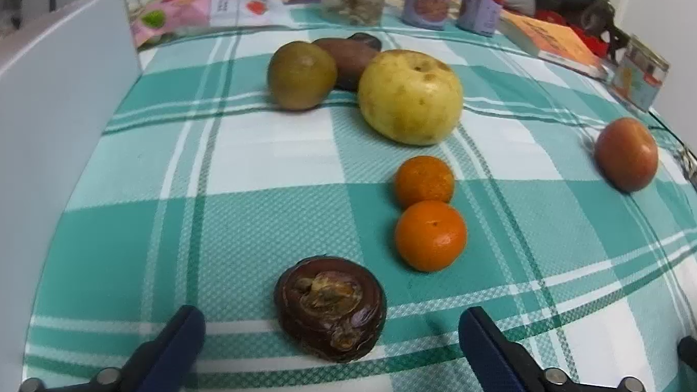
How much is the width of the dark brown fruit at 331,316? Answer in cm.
4.3
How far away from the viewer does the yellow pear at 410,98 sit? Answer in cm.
16.6
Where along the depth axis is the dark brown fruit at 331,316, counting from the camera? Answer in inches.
4.2
